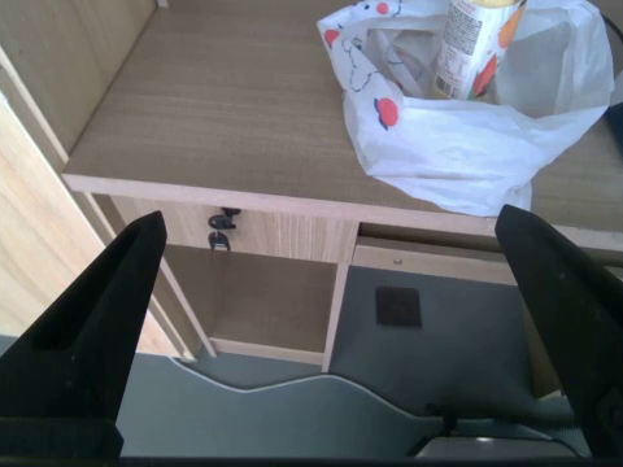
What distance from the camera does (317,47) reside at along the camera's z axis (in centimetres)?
57.9

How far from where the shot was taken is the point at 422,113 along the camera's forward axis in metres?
0.371

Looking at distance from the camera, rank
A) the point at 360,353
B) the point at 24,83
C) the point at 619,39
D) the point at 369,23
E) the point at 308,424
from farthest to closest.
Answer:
the point at 360,353, the point at 308,424, the point at 619,39, the point at 369,23, the point at 24,83

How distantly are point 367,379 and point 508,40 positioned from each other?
2.622 feet

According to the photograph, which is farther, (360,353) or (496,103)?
(360,353)

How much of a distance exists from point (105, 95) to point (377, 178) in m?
0.343

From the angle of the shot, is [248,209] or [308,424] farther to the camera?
[308,424]

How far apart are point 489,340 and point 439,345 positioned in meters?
0.129

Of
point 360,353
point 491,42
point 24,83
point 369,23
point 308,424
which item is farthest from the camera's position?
point 360,353

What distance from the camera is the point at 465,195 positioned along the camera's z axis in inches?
15.97

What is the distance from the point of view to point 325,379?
40.62 inches

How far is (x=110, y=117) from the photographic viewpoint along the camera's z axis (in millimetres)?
489

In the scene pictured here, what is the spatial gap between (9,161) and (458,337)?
101.2cm

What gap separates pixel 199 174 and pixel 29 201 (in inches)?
9.11

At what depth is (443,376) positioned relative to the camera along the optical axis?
3.420ft

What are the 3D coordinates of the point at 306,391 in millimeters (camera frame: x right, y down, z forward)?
(-14, 374, 1014)

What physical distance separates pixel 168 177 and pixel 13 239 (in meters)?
0.313

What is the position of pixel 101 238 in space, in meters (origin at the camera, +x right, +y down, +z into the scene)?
(-0.280, 0.007, 0.558)

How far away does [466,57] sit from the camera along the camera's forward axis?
45.9cm

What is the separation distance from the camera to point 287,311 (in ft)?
3.263

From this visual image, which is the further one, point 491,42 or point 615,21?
point 615,21

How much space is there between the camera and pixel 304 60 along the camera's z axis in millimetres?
562

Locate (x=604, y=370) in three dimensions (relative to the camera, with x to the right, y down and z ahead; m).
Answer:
(0.057, 0.027, 0.087)
